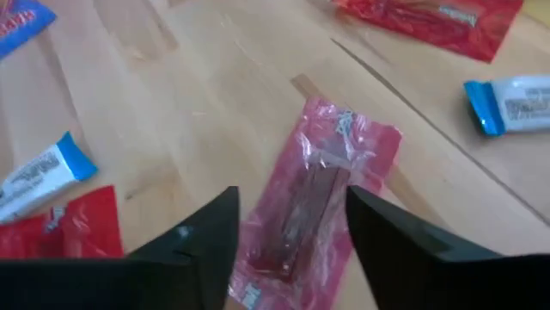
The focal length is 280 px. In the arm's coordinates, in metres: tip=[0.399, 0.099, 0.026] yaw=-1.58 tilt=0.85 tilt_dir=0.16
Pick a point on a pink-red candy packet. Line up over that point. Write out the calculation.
Pink-red candy packet: at (320, 200)
Spot straight below the gripper: (308, 221)
Gap right in the image ≈ 0.007 m
Gap up in the image ≈ 0.011 m
Image right, in the arm's axes = (cos(yaw), sin(yaw)) = (cos(-1.58), sin(-1.58)) = (-0.009, -1.000)
Image up, in the arm's axes = (-sin(yaw), cos(yaw)) = (1.000, -0.009)
Move = gap right × image right + gap up × image up = 0.007 × (-0.009, -1.000) + 0.011 × (1.000, -0.009) = (0.011, -0.007) m
Goal = tip + move = (0.399, 0.099) + (0.011, -0.007) = (0.410, 0.092) m
Length of the move = √(0.011² + (-0.007)²) = 0.013 m
Lined up before the move (within 0.02 m)? 0.013 < 0.02, so yes
